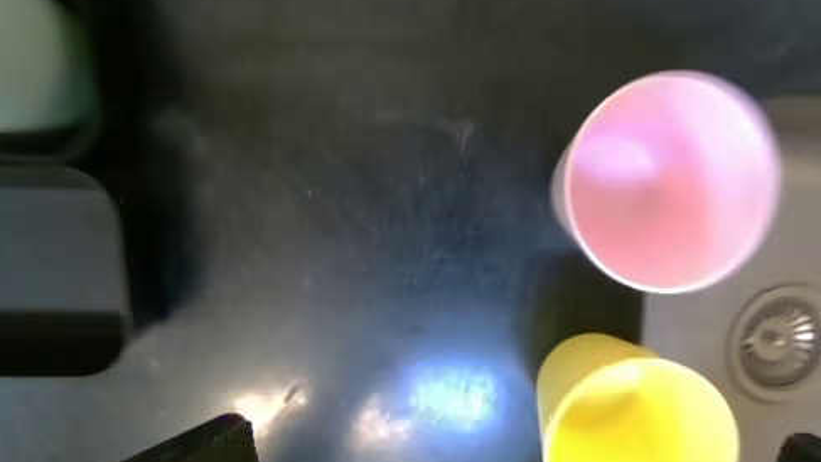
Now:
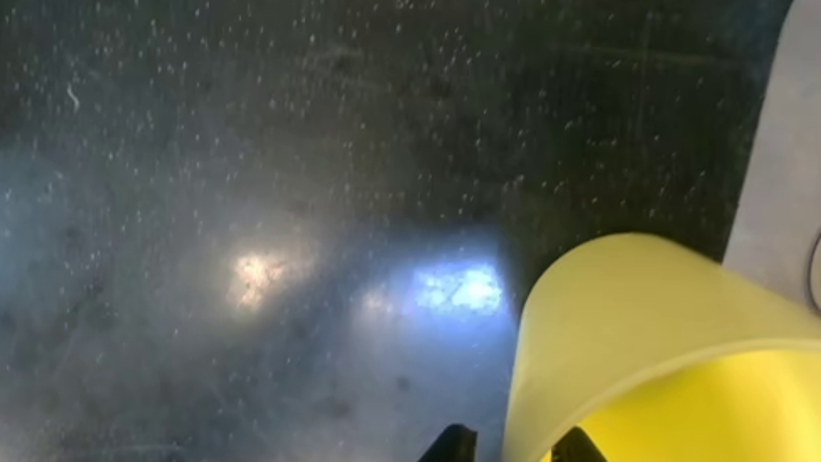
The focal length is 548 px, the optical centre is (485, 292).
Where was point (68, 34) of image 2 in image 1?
[304, 262]
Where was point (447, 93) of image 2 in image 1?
[483, 276]
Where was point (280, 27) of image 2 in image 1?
[405, 253]
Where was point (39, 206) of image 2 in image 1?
[275, 344]
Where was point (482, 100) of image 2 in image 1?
[500, 278]
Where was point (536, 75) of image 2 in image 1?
[526, 265]
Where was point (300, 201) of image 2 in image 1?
[410, 333]
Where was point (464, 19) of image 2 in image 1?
[490, 243]
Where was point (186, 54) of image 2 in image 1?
[359, 267]
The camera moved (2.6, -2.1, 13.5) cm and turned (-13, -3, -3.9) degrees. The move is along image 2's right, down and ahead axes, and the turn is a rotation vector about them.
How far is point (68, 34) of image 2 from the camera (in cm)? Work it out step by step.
In image 1: (304, 262)
Lens distortion: small
With the camera's turn undone = (304, 262) rotated by (13, 3, 3.9) degrees = (335, 123)
Shift in x = 335 - 68 = 267 px
Pixels from centre = 335 - 485 = -150 px
Depth = (focal length * move right - pixels from centre * move ahead) / shift = (548 * 2.6 - (-150) * 13.5) / 267 = (1424.8 - (-2025)) / 267 = 3449.8 / 267 = 12.9 cm
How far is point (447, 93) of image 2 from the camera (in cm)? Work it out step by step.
In image 1: (483, 276)
Lens distortion: small
With the camera's turn undone = (483, 276) rotated by (13, 3, 3.9) degrees = (518, 149)
Shift in x = 518 - 447 = 71 px
Pixels from centre = 518 - 485 = 33 px
Depth = (focal length * move right - pixels from centre * move ahead) / shift = (548 * 2.6 - 33 * 13.5) / 71 = (1424.8 - 445.5) / 71 = 979.3 / 71 = 13.8 cm
